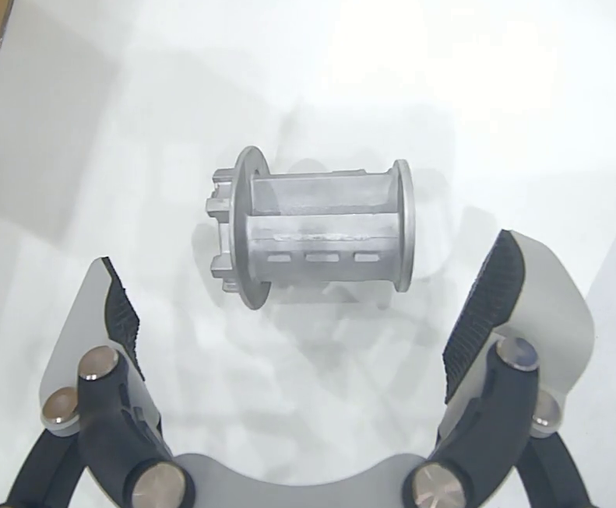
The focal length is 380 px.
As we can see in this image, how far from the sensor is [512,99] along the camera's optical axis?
0.138 metres

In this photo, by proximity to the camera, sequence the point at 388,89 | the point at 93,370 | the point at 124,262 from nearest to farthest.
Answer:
the point at 93,370
the point at 388,89
the point at 124,262

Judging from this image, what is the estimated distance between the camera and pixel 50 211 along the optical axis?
7.80 inches

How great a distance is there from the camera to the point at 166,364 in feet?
0.624

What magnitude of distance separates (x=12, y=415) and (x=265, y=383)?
0.533 feet

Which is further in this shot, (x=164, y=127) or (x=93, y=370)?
(x=164, y=127)

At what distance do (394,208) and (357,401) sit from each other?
0.318 ft

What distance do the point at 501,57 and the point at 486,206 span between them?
0.059 m

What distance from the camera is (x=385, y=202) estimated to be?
0.368 ft

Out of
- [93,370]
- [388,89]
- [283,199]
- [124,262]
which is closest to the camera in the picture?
[93,370]

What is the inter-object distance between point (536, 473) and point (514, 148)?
0.363 ft

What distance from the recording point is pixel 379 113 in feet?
0.494

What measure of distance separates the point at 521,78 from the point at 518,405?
0.123 meters

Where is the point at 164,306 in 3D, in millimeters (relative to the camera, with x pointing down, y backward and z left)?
(27, -187, 70)

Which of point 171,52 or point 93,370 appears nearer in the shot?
point 93,370

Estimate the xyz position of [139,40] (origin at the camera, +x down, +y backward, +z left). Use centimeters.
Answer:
(-10.1, -17.3, 8.2)

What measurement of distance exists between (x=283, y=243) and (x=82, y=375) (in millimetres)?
59

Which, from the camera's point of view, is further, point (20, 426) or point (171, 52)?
point (20, 426)

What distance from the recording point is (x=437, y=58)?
0.142 m

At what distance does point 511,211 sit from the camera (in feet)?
0.470

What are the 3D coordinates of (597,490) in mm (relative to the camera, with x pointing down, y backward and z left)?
(422, -654, -510)

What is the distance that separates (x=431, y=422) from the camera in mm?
162

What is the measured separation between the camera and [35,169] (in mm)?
197
